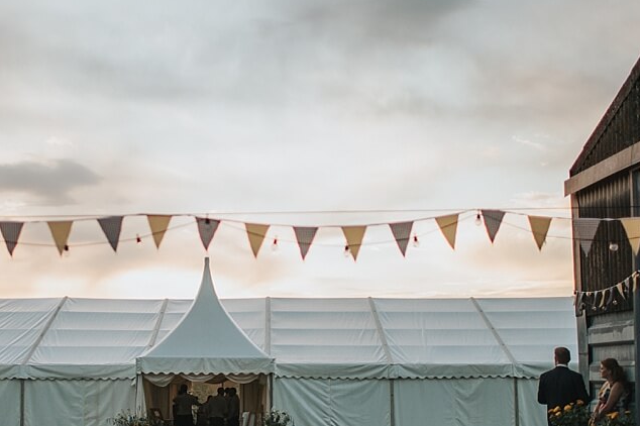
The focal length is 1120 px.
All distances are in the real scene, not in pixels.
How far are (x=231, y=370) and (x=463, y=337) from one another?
5.91 metres

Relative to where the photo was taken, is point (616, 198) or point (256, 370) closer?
point (616, 198)

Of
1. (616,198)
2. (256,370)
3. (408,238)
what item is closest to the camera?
(616,198)

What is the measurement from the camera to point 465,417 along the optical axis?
986 inches

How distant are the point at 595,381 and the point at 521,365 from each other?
10.5m

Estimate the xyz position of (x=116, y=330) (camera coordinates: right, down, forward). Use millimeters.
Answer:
(-4825, 2790, 26305)

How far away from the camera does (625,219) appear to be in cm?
1207

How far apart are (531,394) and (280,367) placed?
18.5ft

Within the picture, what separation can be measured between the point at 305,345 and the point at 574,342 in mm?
6337

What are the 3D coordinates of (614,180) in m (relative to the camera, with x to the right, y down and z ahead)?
(3.48, -0.38, 13.76)

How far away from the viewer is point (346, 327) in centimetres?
2642

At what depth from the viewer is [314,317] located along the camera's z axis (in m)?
26.9

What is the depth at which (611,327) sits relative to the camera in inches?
549

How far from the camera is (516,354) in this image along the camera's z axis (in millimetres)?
25388

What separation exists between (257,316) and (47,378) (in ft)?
17.8

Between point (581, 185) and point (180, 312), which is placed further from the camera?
point (180, 312)

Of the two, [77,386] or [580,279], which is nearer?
[580,279]

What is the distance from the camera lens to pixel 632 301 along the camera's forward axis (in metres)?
13.2

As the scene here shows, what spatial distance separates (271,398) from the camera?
2413 cm

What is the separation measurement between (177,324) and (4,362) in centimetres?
395

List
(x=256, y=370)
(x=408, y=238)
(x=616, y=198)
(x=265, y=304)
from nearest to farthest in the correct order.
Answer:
(x=616, y=198), (x=408, y=238), (x=256, y=370), (x=265, y=304)

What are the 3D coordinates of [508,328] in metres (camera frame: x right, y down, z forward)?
(4.38, 2.71, 26.67)

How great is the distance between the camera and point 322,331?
26.1m
